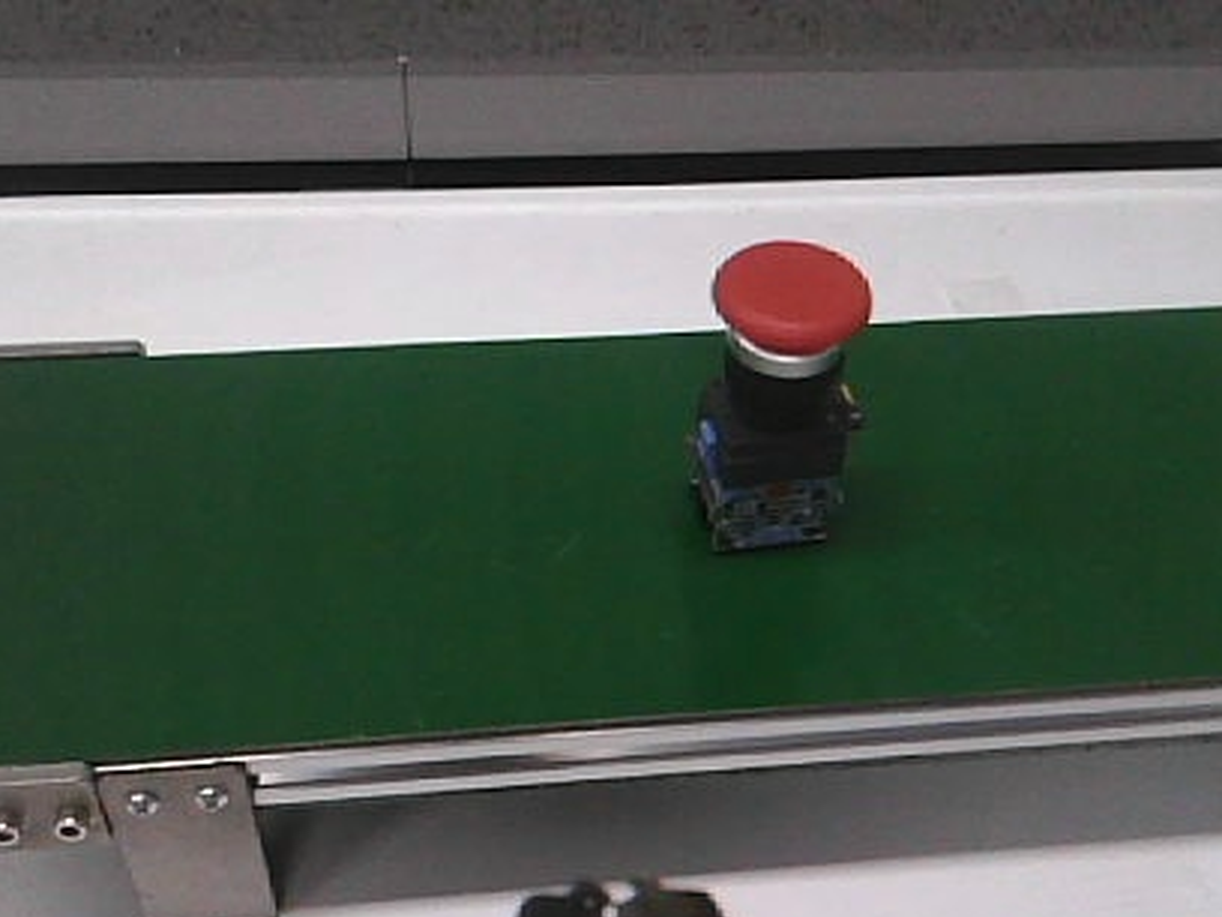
In reality, the red button seen at (789, 301) is 0.038 meters wide.
The red button seen at (789, 301) sits 0.354 meters from the camera.
